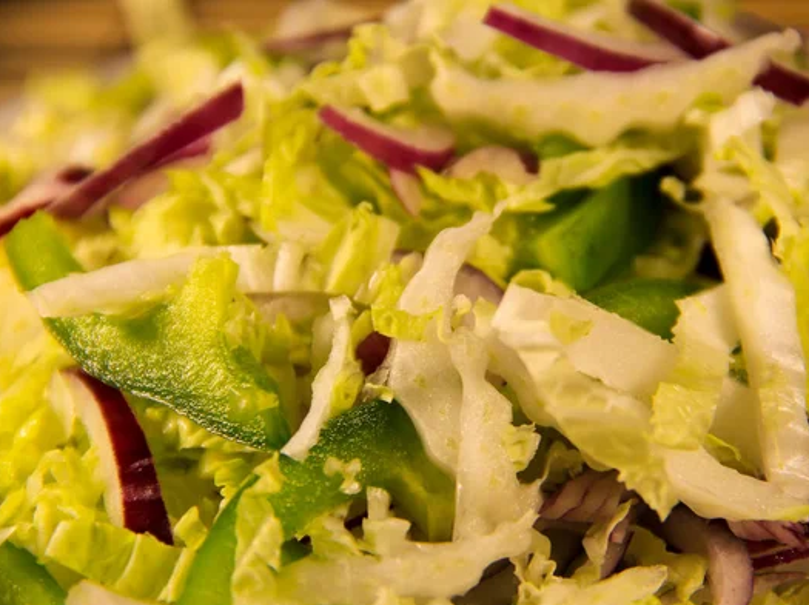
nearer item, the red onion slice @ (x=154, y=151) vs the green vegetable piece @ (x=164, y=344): The green vegetable piece.
